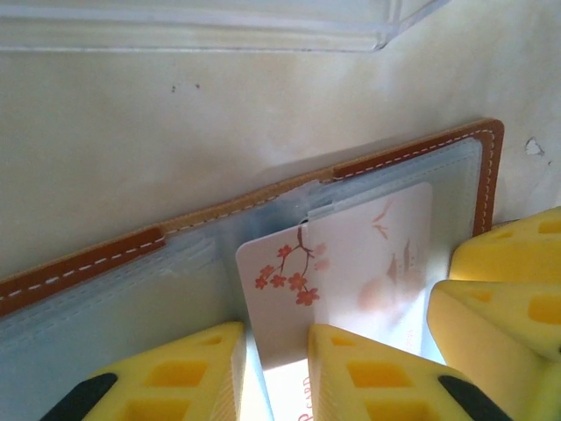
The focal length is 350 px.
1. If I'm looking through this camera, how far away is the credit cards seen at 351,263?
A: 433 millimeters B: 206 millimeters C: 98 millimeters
C
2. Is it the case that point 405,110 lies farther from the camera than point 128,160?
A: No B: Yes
B
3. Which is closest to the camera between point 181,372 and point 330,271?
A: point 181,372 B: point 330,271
A
